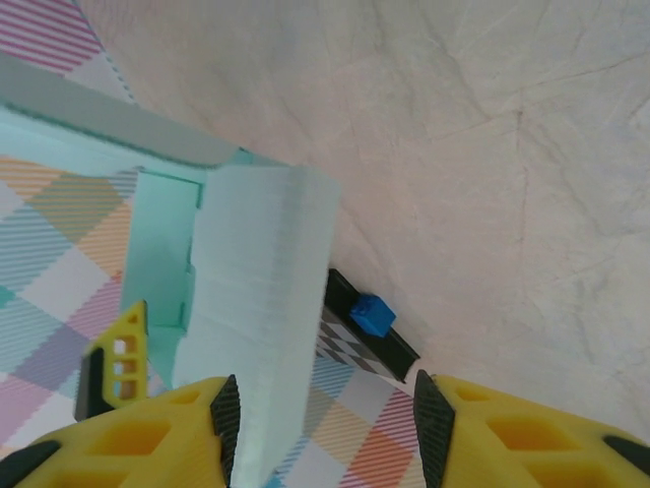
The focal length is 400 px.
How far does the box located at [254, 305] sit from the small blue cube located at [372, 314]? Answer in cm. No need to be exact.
34
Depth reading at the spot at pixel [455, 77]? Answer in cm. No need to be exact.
21
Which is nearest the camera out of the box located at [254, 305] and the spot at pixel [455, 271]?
box located at [254, 305]
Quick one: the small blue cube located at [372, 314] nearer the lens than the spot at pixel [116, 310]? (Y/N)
Y
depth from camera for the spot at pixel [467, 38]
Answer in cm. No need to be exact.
19
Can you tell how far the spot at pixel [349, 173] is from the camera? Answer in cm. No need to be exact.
33
